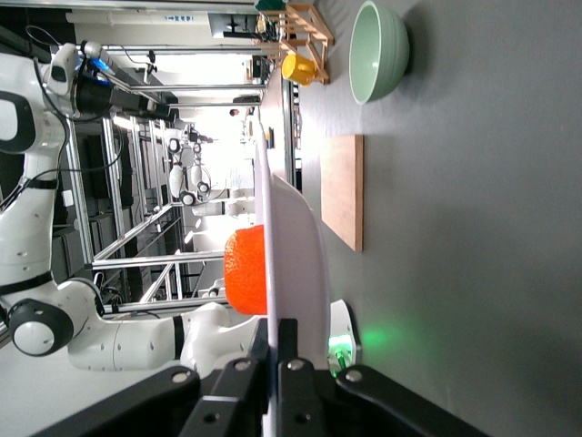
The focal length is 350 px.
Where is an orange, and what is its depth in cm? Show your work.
Position in the image: (245, 270)
Edges: (243, 229), (246, 314)
Apparent span = √((246 − 243)² + (314 − 229)²) = 85 px
True span ≈ 6.1 cm
Depth = focal length × true span ÷ apparent span = 350 × 6.1 ÷ 85 = 25.1 cm
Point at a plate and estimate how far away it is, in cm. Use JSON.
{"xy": [296, 265], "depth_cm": 17.4}
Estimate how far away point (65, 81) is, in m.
0.587
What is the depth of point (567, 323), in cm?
25.8
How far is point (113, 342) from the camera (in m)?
0.759
